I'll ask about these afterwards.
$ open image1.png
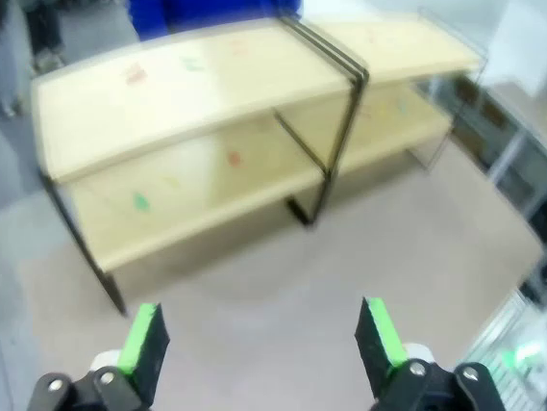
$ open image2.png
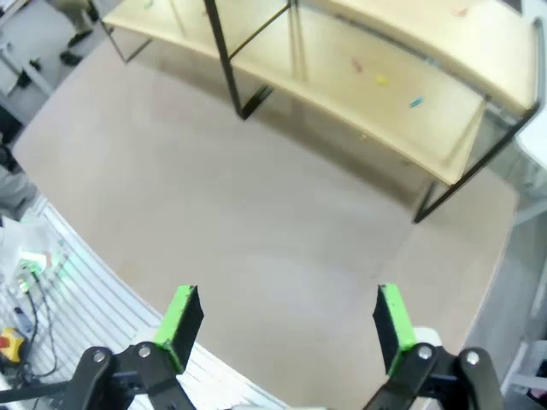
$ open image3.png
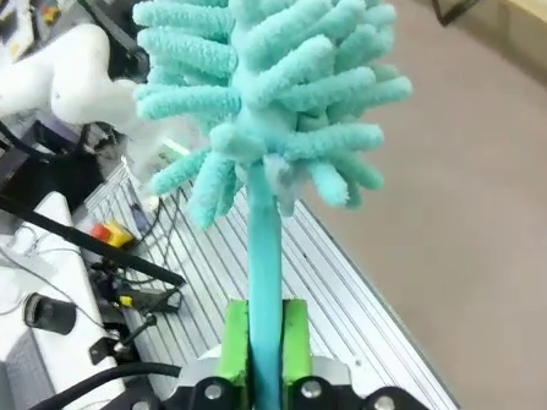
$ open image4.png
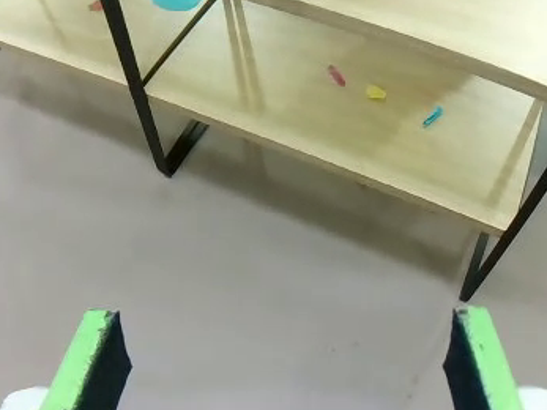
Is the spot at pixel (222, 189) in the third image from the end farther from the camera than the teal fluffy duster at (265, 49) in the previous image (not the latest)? yes
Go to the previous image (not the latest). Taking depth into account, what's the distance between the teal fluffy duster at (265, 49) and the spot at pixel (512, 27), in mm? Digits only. 742
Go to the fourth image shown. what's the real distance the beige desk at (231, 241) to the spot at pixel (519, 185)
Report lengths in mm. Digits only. 332
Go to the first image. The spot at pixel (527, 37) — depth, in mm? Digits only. 1420
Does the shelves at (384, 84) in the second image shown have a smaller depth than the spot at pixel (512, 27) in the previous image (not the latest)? yes
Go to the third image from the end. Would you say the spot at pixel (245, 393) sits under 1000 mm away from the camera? yes
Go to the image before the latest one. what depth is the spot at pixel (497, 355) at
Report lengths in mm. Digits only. 488
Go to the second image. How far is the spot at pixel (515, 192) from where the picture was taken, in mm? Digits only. 526
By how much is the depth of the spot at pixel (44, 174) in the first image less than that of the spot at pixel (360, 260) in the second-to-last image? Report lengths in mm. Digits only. 344
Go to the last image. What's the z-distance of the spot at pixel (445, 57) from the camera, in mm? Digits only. 364
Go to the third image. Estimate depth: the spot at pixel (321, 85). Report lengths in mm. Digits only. 102
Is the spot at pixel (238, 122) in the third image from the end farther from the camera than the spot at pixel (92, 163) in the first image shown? yes
